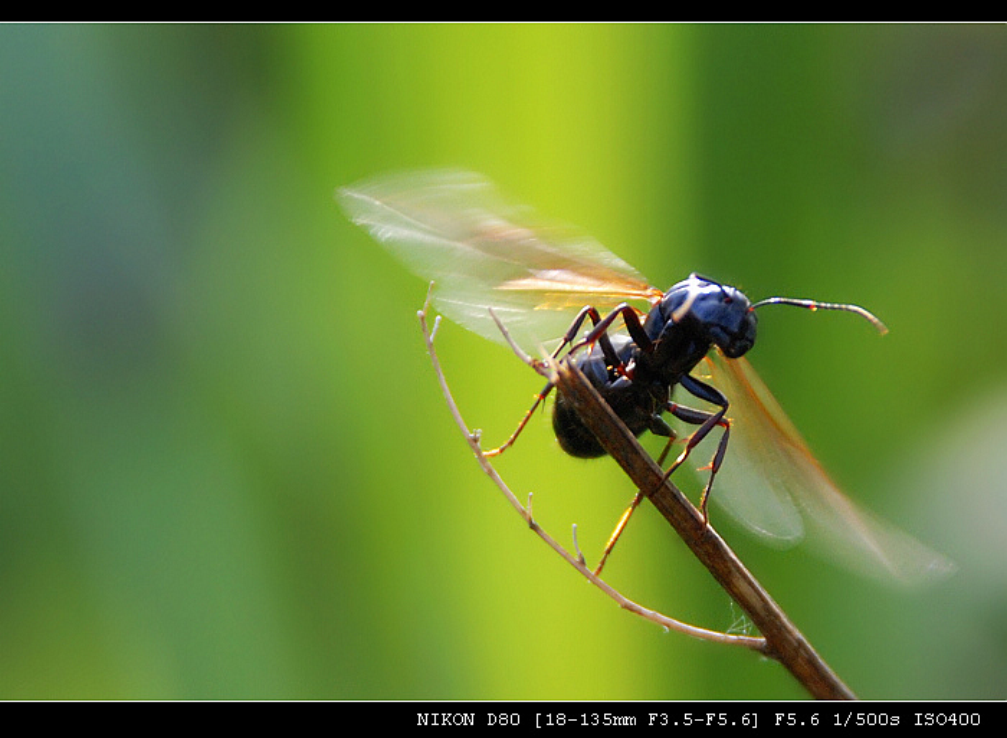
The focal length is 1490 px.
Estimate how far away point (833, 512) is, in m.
0.088
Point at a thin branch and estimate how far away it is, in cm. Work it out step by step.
Location: (550, 540)
Edge pixels: (420, 324), (763, 652)
Apparent size = √((763 - 420)² + (652 - 324)²) = 475 px
Real size ≈ 2.4 cm
Distance = focal length × real size / apparent size = 1490 × 2.4 / 475 = 7.5 cm
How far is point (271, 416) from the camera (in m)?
0.105
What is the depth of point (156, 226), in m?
0.108
